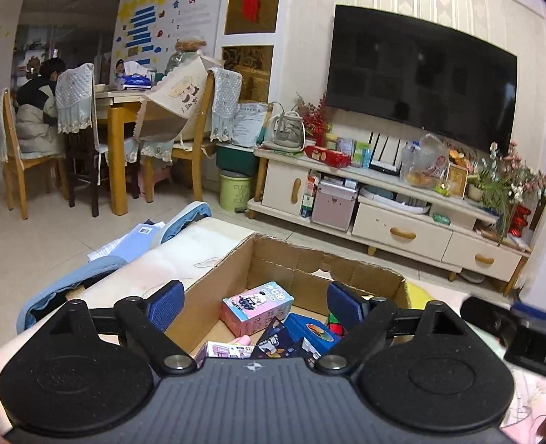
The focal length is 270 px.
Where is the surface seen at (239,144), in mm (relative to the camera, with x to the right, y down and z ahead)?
(-203, -474, 1582)

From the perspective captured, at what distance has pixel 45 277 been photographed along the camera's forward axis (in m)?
0.83

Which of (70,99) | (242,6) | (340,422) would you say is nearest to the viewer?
(340,422)

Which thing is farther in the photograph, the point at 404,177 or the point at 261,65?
the point at 261,65

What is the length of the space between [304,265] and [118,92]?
1.36 m

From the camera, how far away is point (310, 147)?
1379 millimetres

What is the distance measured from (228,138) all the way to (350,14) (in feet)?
3.51

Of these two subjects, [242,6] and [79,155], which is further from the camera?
[242,6]

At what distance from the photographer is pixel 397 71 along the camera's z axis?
1.20m

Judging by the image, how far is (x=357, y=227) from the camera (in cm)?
133.3

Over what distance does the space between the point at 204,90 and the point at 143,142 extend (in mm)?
484

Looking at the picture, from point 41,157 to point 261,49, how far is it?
1.56 metres

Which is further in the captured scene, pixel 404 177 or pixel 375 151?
pixel 375 151

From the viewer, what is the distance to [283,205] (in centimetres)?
148.4

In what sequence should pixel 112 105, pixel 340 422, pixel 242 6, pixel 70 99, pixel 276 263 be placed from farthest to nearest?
pixel 242 6, pixel 112 105, pixel 70 99, pixel 276 263, pixel 340 422

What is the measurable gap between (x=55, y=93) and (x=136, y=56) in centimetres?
111.3

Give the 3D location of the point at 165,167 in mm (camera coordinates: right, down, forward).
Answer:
(-738, -375, 1708)

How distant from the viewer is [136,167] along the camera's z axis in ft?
4.88

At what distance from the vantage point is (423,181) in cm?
119.4

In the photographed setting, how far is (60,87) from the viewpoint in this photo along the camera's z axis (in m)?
0.94

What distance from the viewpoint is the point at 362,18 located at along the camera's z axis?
1.14 metres

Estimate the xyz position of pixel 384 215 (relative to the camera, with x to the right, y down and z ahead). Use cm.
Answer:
(55.9, -3.4, 126.0)

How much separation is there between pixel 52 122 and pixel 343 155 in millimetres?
1700
